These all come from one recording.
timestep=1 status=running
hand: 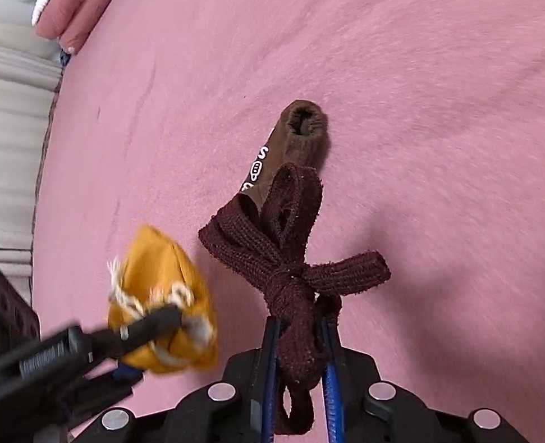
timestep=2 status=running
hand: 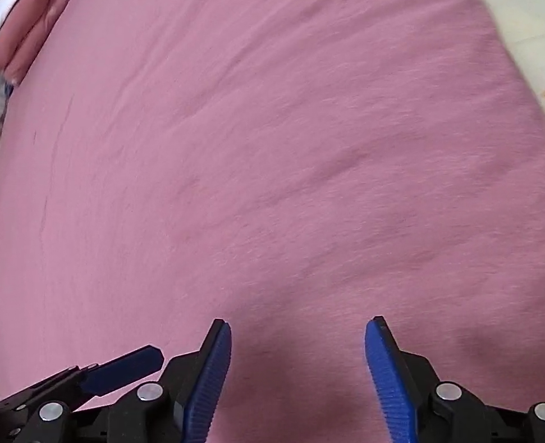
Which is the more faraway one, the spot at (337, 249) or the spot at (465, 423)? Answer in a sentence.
That would be the spot at (337, 249).
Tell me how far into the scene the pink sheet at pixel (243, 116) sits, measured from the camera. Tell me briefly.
30.3 centimetres, roughly.
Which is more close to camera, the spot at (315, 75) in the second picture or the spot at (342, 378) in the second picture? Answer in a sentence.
The spot at (342, 378) in the second picture is closest.
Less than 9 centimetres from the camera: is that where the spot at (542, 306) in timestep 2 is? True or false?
false
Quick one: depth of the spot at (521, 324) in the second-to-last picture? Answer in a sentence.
I'd say 14.3 centimetres.
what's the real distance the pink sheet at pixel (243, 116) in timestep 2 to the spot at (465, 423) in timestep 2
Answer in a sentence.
I get 29.0 centimetres.
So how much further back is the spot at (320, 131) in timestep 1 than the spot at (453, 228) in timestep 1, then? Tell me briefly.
Something like 6.6 centimetres.
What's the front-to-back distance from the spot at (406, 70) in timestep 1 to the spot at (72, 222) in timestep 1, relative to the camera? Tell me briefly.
53.2 centimetres farther.
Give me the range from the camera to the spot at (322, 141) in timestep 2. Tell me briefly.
Roughly 25.3 centimetres.
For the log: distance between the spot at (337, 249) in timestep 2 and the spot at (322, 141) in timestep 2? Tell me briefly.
About 8.2 centimetres, straight-line.
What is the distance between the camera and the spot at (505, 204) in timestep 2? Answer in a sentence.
It's roughly 17.6 centimetres from the lens.
